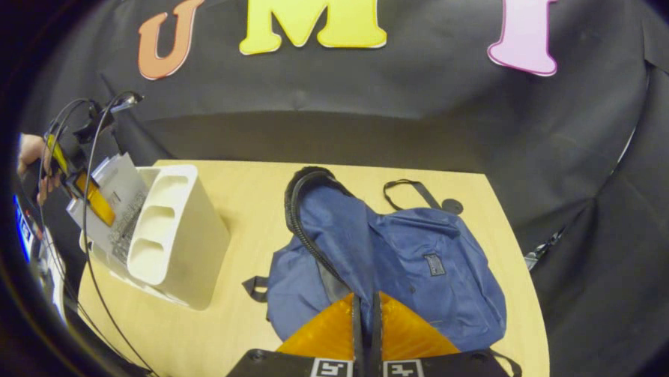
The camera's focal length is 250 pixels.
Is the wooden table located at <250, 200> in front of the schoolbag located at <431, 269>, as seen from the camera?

no

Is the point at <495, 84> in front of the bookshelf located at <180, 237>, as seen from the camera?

no

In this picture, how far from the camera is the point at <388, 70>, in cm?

39.4 cm

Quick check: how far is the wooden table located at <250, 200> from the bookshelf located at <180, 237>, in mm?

233 mm

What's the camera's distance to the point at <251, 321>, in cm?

29.6 cm

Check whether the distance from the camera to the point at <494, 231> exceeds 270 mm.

yes

